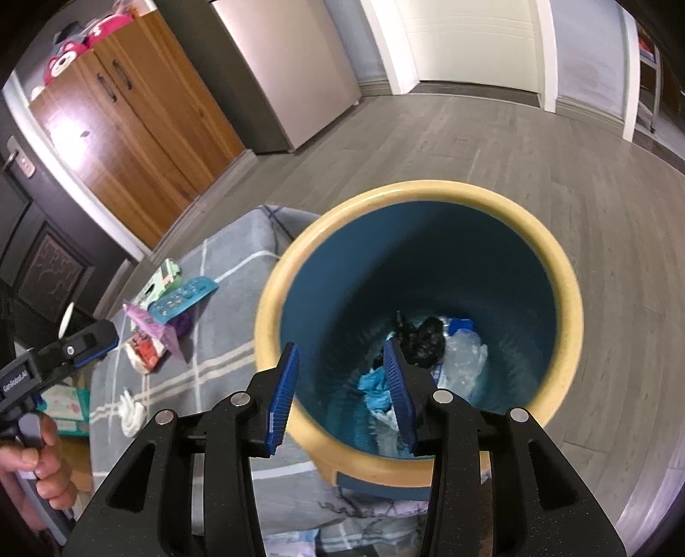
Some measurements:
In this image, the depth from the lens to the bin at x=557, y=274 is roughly 148 millimeters.
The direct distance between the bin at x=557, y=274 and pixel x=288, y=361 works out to 190 millimeters.
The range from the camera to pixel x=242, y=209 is 868 millimeters.
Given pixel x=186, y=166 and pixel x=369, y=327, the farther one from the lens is pixel x=186, y=166.
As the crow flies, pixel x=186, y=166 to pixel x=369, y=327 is 921 millimeters.
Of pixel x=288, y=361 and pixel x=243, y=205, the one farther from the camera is pixel x=243, y=205.
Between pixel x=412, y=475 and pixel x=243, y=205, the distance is 949 millimeters.
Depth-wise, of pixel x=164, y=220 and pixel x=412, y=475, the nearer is pixel x=412, y=475.
